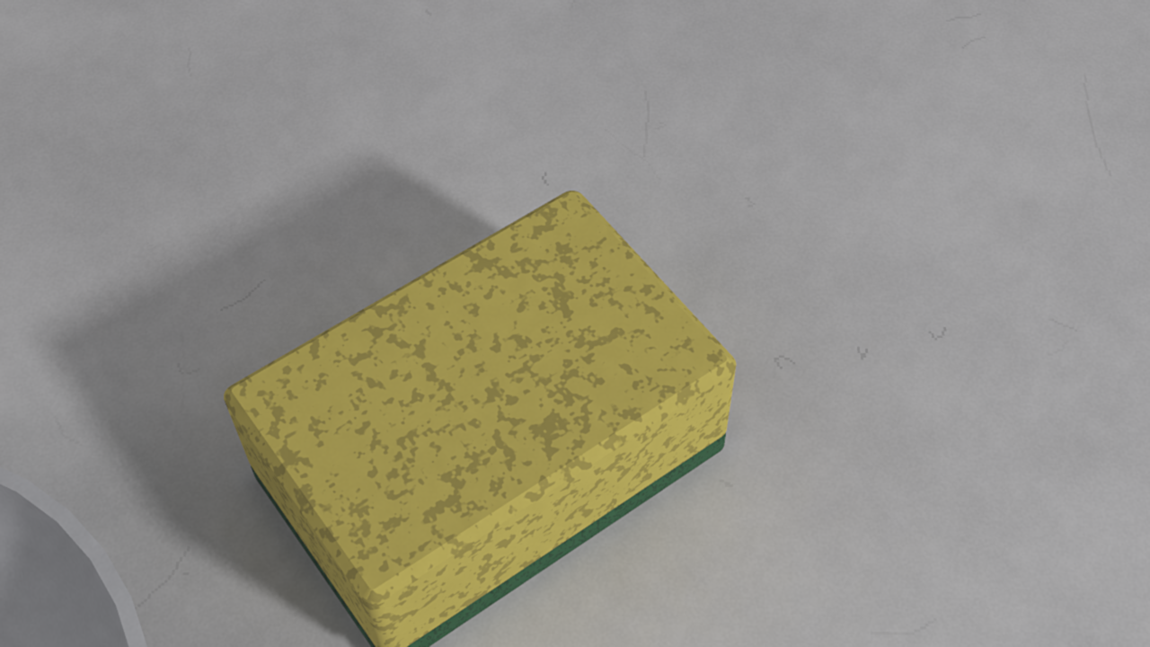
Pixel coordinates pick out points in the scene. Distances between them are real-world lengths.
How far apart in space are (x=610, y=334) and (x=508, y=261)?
0.091ft

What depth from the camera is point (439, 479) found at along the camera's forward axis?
0.291 meters

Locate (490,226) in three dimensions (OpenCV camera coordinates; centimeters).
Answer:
(-2.0, -2.3, 36.8)

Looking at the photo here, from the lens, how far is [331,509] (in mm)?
287

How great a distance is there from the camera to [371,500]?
289mm

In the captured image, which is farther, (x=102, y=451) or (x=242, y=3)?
(x=242, y=3)

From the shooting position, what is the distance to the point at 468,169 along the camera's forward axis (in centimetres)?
37.8

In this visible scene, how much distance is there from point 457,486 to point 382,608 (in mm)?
27

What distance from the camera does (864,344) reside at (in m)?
0.348

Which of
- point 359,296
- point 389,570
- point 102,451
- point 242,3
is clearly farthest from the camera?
point 242,3

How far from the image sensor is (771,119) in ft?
1.265

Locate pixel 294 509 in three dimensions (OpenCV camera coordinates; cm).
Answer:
(-5.5, 3.6, 29.8)

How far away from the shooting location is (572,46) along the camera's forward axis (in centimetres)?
40.0

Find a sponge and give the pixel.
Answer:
(483, 420)

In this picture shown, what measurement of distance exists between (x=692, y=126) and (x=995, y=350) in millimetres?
94

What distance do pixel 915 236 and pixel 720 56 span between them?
0.073m

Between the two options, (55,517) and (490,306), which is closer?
(55,517)

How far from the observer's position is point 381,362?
0.305 metres
